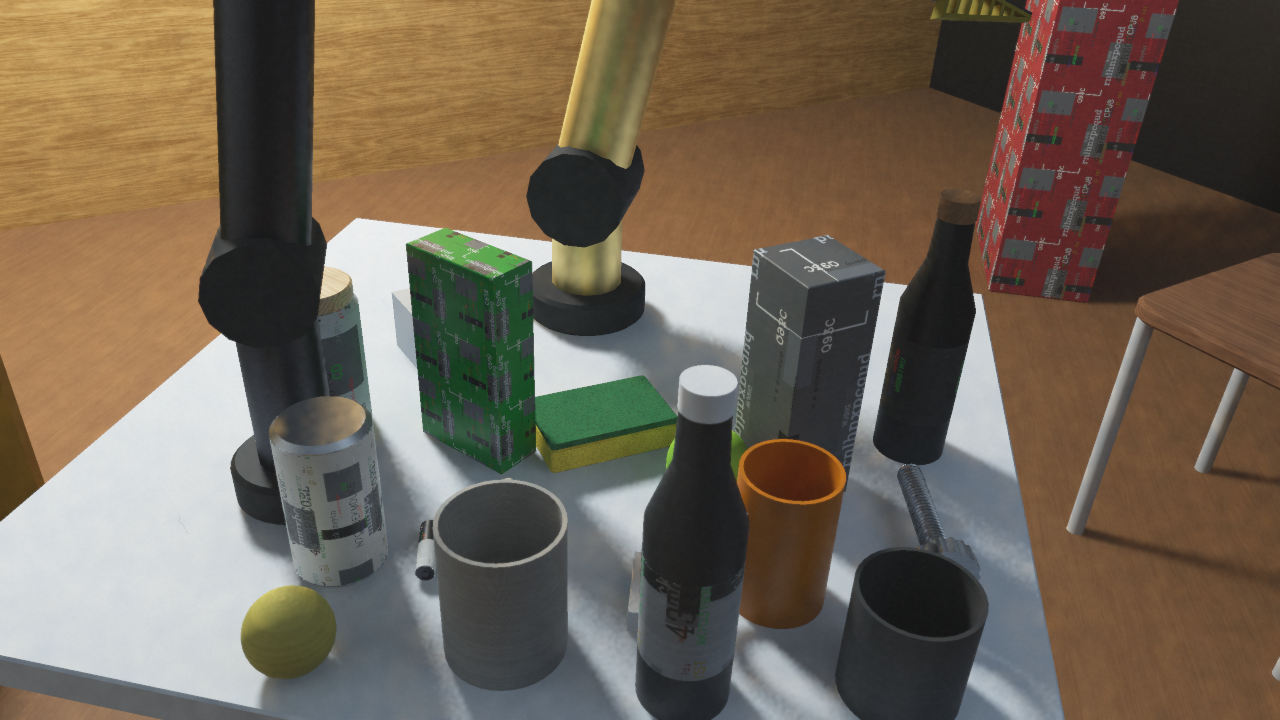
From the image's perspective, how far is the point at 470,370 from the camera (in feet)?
2.561

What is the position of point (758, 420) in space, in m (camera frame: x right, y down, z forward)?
(0.092, 0.047, 0.776)

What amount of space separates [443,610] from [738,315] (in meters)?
0.540

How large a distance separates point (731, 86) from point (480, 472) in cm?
315.2

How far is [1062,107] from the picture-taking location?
2.330m

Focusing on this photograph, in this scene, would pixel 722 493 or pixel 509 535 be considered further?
pixel 509 535

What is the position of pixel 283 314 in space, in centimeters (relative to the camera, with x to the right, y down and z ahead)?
(-23.9, -3.0, 66.6)

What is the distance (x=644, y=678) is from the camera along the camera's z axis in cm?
60.5

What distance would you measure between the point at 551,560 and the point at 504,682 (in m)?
0.094

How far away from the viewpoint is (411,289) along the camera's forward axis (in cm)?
78.6

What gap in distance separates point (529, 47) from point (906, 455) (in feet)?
8.848

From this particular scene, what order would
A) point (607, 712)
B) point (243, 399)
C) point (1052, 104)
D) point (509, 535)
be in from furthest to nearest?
point (1052, 104) > point (243, 399) > point (509, 535) > point (607, 712)

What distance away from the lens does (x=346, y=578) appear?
690 millimetres

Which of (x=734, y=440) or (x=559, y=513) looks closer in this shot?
(x=559, y=513)

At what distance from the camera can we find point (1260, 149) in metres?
3.150

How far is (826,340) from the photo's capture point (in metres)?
0.712

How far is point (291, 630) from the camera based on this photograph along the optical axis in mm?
597

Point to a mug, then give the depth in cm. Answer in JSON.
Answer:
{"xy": [788, 530], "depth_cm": 63.3}
